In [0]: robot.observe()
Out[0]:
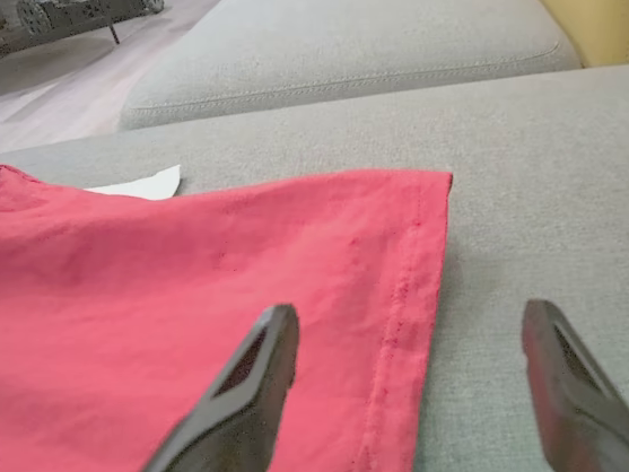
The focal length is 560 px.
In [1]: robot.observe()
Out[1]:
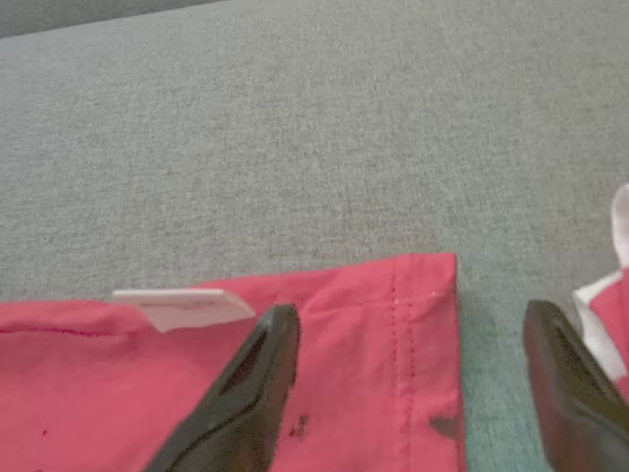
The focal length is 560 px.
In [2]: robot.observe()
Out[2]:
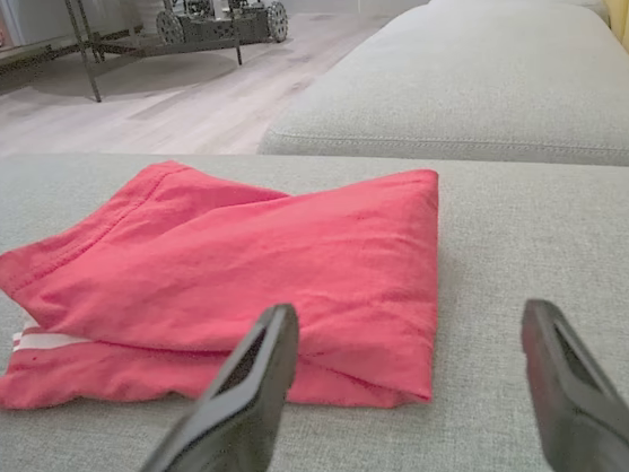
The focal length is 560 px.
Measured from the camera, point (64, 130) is 209 centimetres away.
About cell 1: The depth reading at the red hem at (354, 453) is 13 centimetres.
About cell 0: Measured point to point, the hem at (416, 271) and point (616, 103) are 22 centimetres apart.
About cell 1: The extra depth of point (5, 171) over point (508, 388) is 9 centimetres.
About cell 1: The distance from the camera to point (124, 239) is 19 centimetres.
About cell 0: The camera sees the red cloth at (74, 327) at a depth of 24 centimetres.
